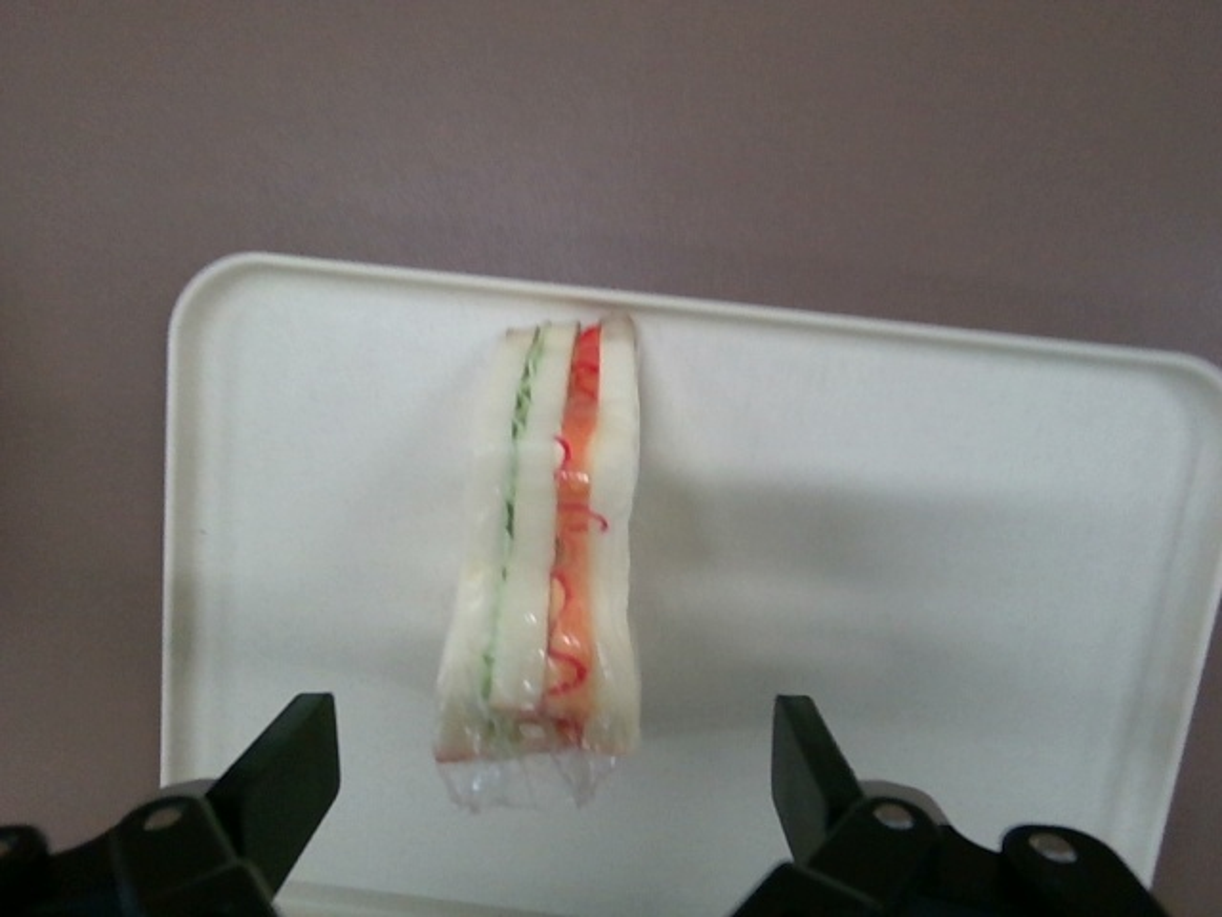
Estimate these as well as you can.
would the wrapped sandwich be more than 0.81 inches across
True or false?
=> true
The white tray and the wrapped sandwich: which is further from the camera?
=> the white tray
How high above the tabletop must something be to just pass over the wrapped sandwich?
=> 3.8 inches
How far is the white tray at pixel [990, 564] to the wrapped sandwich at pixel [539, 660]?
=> 7.0 inches
